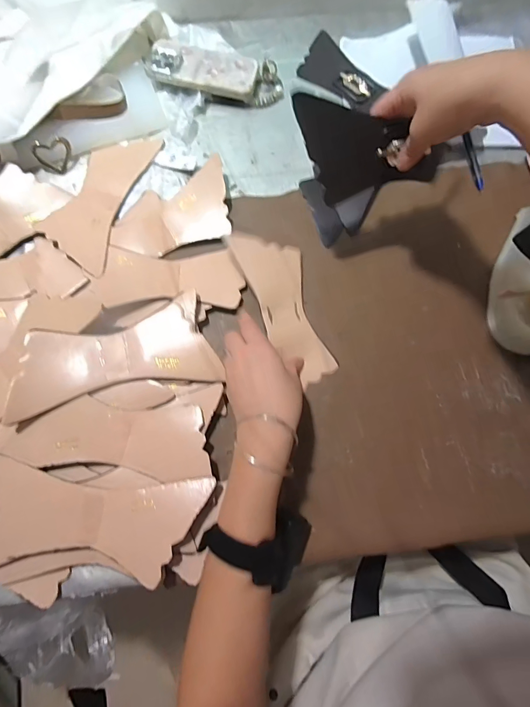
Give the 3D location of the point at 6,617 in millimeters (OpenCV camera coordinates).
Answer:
(-305, 312, 431)

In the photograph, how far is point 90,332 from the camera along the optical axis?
41.5 cm

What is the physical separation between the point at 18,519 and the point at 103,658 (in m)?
0.264

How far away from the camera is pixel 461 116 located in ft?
0.949

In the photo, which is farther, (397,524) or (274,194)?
(274,194)

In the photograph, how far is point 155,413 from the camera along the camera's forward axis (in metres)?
0.399

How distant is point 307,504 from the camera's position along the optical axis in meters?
0.398

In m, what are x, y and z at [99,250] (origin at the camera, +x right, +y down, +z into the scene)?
(-0.205, -0.128, 0.453)

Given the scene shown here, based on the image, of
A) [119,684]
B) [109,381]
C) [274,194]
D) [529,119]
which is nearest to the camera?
[529,119]

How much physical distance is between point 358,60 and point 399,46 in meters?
0.061

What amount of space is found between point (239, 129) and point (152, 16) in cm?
20.8

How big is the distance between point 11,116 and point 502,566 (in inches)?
35.90

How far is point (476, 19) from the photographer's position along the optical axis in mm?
603

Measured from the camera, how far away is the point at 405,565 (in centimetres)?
54.7

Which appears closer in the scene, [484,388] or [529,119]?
[529,119]

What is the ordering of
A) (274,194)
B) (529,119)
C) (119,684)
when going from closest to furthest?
(529,119) < (274,194) < (119,684)

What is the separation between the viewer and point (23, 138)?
1.577ft

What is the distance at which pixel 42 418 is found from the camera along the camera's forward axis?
0.389 meters

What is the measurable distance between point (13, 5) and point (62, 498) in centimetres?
66.3

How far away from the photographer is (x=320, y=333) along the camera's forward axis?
1.480ft

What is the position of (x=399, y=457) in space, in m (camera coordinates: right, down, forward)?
(0.151, 0.117, 0.411)

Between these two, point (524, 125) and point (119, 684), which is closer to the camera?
point (524, 125)

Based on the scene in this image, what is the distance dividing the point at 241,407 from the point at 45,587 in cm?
27.1
